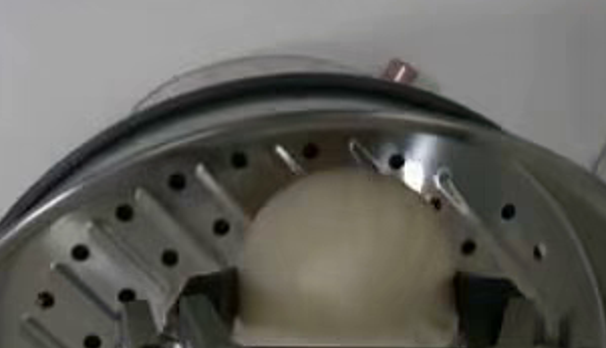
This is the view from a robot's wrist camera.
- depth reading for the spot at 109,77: 37.9 cm.
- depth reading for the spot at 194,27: 37.9 cm.
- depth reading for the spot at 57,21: 36.7 cm.
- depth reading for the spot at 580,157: 43.7 cm.
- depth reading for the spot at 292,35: 38.9 cm.
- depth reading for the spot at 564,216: 28.0 cm.
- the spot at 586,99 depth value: 42.6 cm.
